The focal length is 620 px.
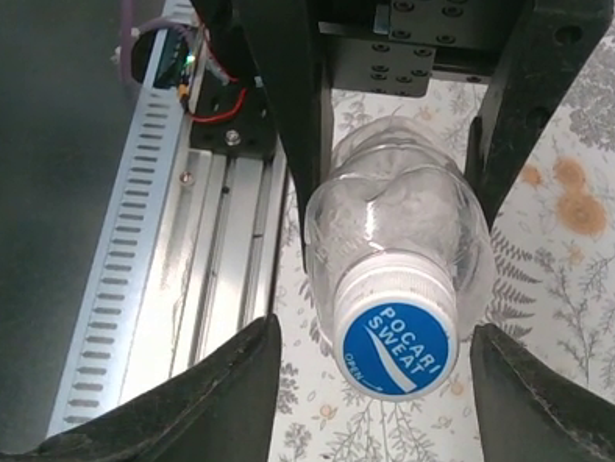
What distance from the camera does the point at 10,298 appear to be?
17.92 inches

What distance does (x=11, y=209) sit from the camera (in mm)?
490

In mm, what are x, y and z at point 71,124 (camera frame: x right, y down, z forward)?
(-191, -87, 530)

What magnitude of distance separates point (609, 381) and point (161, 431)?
0.445 m

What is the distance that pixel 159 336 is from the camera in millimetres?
445

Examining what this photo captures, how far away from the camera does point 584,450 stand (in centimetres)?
6.9

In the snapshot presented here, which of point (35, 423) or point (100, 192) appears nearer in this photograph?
point (35, 423)

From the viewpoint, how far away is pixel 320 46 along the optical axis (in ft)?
0.668

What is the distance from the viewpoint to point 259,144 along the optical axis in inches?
20.47

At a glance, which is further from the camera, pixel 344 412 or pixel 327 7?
pixel 344 412

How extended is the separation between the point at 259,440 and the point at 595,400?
67 mm

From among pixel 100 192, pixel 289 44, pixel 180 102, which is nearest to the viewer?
pixel 289 44

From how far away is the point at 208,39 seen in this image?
51.7 cm

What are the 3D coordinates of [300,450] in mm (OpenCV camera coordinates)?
(-4, 147, 410)

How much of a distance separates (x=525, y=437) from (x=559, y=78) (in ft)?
0.407

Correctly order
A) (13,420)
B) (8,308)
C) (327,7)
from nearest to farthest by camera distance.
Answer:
(327,7), (13,420), (8,308)

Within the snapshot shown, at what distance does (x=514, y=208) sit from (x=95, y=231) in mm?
337

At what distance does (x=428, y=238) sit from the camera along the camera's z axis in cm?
17.5

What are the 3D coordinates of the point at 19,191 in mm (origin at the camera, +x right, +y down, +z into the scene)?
(-218, -30, 498)

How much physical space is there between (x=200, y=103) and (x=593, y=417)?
490 millimetres

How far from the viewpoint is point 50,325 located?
44.7 cm

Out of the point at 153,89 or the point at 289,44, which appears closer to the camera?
the point at 289,44

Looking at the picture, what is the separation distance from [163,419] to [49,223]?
43.3 cm
